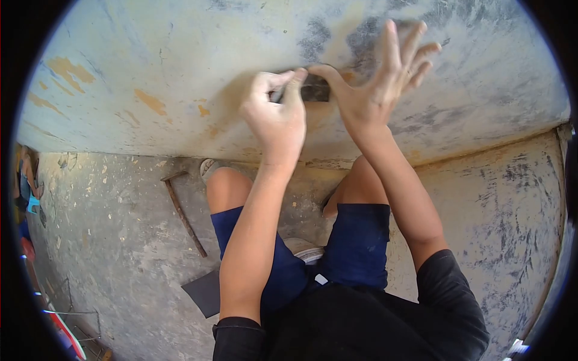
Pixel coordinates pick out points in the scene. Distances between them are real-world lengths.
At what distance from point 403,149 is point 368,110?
0.41m

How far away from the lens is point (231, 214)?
306 millimetres

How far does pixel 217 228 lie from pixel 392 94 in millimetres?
355

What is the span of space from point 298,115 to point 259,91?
0.191 ft

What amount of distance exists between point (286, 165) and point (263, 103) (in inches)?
3.41

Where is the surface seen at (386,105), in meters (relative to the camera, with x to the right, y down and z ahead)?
(0.109, -0.092, 0.193)

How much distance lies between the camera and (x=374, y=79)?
0.539ft

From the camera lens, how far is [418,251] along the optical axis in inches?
11.06

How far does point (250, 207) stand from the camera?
0.26m

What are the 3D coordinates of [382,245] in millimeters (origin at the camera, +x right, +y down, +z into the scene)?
(212, 161, 405)

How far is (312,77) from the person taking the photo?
0.25 metres

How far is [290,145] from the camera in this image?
0.762ft

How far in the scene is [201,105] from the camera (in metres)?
0.33

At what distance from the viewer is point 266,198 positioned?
0.25 m

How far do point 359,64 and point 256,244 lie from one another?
297mm

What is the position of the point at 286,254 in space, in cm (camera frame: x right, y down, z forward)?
(-2.4, 17.6, 41.8)

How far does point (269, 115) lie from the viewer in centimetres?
20.8

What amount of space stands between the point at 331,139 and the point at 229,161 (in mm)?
517
